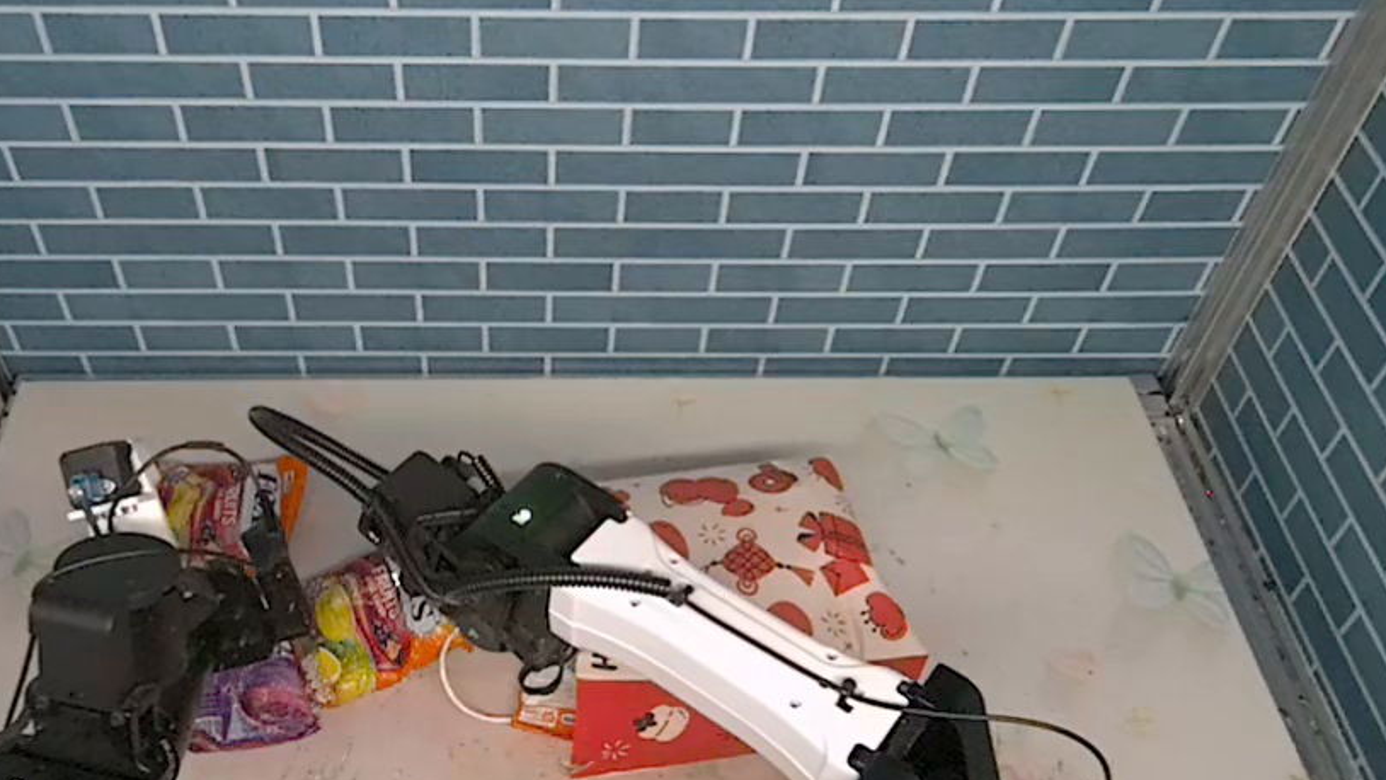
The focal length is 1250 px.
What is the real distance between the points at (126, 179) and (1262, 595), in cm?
109.5
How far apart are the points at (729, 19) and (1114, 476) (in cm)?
57.4
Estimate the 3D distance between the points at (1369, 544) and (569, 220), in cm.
71.7
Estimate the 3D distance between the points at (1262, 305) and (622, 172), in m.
0.62
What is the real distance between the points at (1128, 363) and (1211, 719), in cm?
41.3
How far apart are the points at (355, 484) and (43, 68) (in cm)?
53.9
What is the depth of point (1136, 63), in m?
1.02
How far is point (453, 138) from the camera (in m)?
1.08
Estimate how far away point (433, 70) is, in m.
1.02
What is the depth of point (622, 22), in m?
0.99
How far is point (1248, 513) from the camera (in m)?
1.19
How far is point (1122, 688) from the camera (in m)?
1.03
